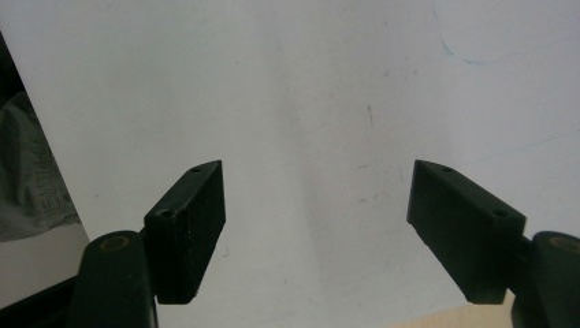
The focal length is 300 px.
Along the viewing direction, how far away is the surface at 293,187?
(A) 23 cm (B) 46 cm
A
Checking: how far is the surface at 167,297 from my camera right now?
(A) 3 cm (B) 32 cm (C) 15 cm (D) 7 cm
D
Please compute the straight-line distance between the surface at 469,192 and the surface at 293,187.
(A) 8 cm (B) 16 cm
B
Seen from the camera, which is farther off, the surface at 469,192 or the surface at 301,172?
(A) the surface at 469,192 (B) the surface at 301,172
B
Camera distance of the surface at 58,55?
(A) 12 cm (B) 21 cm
B
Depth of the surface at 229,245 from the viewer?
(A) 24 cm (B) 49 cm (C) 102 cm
A
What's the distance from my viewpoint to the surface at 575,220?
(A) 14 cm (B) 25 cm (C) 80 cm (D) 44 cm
B
